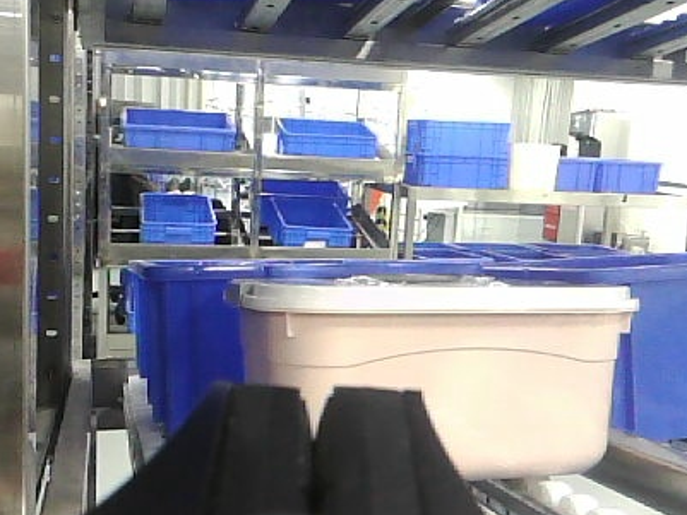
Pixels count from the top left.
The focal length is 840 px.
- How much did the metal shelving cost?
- Can't tell from the photo.
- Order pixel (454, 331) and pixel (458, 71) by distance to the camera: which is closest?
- Pixel (454, 331).
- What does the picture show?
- Dark gripper fingers point toward a large pale pinkish tub with a white rim, with blue bins around it and on metal shelves behind.
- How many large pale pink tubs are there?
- Just one.
